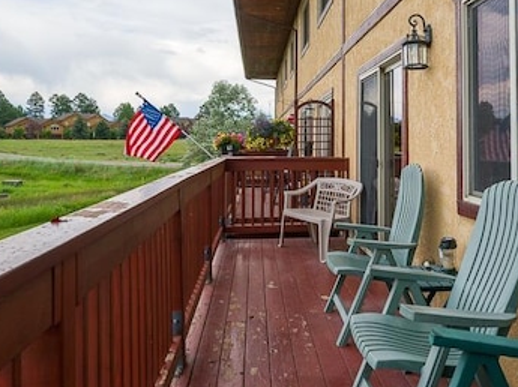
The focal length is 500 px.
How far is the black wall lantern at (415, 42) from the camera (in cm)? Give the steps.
Edge pixels: (419, 13), (412, 71)
Actual size ≈ 37.3 cm
Size in pixels = √((419 − 412)² + (71 − 13)²) = 58 px
Distance from the camera = focal length × actual size / size in pixels = 500 × 37.3 / 58 = 321.6 cm
